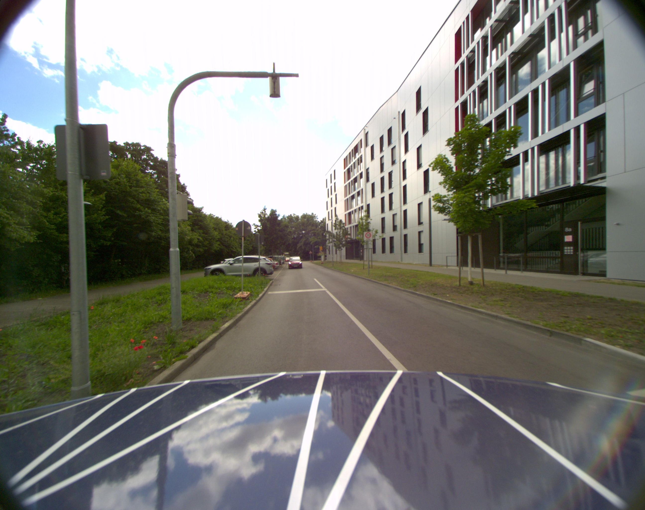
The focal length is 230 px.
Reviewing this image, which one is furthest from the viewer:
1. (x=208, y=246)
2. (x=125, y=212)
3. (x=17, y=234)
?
(x=208, y=246)

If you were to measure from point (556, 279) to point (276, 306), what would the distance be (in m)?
11.7

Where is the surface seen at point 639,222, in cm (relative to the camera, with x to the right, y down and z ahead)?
(1066, -119, 764)

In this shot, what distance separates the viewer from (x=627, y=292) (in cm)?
662

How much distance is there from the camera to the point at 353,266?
81.4 ft

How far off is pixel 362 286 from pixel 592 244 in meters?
13.2

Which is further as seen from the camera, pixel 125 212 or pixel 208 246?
pixel 208 246

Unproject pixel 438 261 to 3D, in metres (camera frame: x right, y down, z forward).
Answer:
(9.94, 0.35, 19.70)

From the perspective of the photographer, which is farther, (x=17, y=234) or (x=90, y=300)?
(x=90, y=300)

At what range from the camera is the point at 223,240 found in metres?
33.1

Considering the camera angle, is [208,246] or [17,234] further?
[208,246]

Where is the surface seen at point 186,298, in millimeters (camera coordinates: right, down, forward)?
(-5076, 1506, 8365)

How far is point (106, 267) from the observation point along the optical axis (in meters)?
13.9

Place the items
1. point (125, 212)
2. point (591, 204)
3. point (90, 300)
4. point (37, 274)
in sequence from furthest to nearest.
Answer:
point (125, 212)
point (591, 204)
point (37, 274)
point (90, 300)

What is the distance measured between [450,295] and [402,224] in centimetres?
2036

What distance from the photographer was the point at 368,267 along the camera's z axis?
67.8 feet

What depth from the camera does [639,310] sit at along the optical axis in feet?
16.1

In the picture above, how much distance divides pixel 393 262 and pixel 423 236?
5.57 m

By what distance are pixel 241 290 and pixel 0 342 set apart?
20.8 ft

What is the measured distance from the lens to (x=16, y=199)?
302 inches

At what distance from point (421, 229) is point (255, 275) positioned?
16.3 meters

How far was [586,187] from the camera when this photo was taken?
9.15 m

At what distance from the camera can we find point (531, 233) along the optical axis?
521 inches
